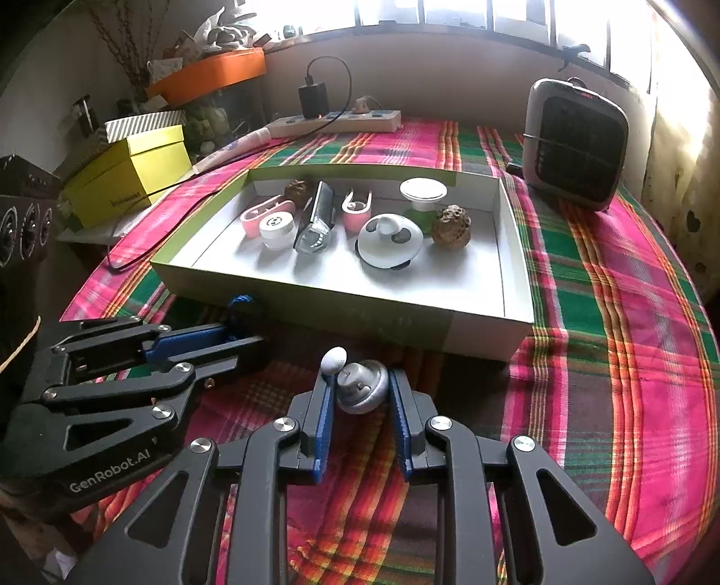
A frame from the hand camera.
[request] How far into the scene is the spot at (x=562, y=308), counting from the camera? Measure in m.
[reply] 0.15 meters.
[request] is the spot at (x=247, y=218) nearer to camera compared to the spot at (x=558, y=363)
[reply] Nope.
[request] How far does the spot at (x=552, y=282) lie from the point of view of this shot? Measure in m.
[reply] 0.16 meters.
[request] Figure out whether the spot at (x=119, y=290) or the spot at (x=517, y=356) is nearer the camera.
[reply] The spot at (x=517, y=356).
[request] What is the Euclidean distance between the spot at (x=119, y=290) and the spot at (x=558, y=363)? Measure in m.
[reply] 0.38 meters.
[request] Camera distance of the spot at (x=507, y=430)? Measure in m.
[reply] 0.11 meters.
